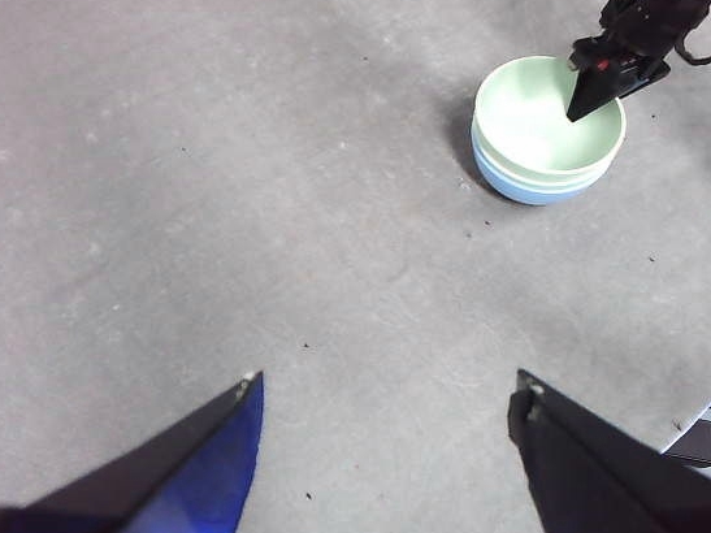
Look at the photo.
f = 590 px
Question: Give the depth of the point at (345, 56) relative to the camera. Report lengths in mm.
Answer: 666 mm

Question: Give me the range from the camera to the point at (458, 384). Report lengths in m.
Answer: 0.504 m

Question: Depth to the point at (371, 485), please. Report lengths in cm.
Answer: 46.4 cm

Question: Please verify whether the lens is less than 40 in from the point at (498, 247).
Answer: yes

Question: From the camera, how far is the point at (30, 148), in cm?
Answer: 59.0 cm

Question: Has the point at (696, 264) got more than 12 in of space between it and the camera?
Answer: yes

